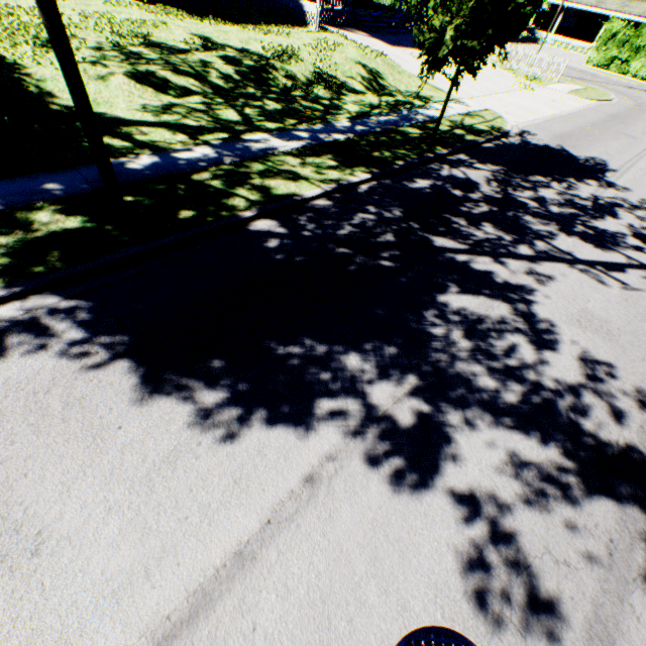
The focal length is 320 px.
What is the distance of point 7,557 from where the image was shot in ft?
8.84

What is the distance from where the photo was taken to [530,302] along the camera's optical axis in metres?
5.94

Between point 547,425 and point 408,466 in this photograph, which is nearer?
point 408,466

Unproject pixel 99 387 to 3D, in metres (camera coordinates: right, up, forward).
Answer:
(-2.61, -0.75, 3.77)

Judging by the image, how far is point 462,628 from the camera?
2.80m

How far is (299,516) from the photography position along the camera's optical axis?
3178 millimetres

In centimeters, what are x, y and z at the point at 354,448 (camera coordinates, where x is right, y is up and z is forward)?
(36, -144, 370)

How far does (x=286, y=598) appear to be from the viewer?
277 centimetres

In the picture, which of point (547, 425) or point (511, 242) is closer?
point (547, 425)

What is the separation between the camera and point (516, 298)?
19.6 feet

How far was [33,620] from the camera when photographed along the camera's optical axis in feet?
8.14

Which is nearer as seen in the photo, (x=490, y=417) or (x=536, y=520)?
(x=536, y=520)

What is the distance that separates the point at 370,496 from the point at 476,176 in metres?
9.62

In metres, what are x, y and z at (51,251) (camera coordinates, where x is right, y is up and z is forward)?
(-4.14, 1.09, 4.94)

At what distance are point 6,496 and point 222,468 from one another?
190cm

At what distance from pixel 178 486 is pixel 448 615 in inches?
108

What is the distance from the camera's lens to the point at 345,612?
2758mm

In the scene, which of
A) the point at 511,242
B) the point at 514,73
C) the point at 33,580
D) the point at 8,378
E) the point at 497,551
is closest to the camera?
the point at 33,580

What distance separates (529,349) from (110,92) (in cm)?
1227

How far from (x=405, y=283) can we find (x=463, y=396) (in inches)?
89.1

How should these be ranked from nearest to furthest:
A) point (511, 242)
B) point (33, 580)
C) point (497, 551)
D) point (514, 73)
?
point (33, 580)
point (497, 551)
point (511, 242)
point (514, 73)

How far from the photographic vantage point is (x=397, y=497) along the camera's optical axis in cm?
342

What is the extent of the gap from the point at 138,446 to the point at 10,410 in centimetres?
146
